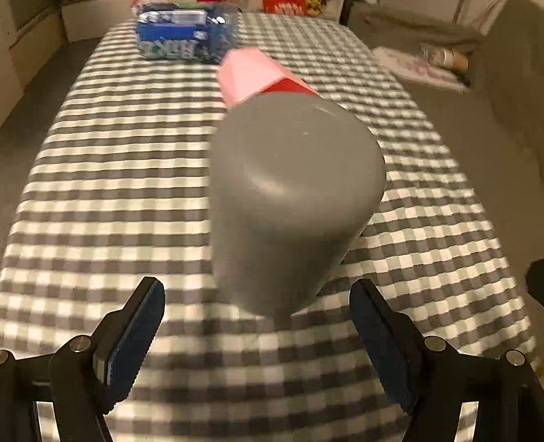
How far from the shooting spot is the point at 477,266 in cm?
20.2

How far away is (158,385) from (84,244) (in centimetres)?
10.2

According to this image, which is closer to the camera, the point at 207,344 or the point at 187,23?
the point at 207,344

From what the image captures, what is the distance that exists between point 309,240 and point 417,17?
1.142 m

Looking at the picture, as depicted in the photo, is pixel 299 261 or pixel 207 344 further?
pixel 207 344

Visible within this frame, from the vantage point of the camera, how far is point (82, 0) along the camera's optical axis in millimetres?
1160

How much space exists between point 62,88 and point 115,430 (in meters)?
1.464

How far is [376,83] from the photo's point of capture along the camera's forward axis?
1.099ft

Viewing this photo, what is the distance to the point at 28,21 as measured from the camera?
0.941 meters

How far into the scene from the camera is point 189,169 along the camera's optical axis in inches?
8.63

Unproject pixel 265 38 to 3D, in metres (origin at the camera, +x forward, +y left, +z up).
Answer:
(0.368, 0.006, 0.249)

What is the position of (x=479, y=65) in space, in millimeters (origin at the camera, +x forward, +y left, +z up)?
(844, -789, 563)

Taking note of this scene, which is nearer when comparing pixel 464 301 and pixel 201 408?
pixel 201 408

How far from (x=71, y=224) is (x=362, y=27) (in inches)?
40.58

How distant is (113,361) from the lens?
0.213ft

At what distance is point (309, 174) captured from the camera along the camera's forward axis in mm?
96

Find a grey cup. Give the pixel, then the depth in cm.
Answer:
(293, 205), 9.4 cm

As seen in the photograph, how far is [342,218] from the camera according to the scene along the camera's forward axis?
98mm
